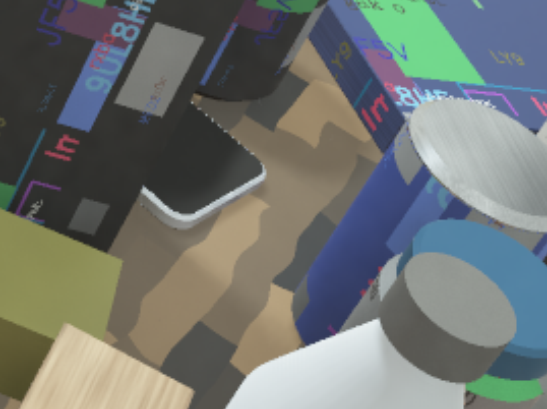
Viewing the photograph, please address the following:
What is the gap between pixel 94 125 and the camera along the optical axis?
574 mm

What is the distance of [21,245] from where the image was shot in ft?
1.825

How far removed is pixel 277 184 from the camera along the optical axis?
719 millimetres

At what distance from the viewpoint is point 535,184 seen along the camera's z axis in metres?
0.596

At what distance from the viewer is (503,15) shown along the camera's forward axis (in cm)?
90.7

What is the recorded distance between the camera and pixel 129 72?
0.560 meters

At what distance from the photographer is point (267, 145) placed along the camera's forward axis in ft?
2.426

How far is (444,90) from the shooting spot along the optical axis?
2.644ft
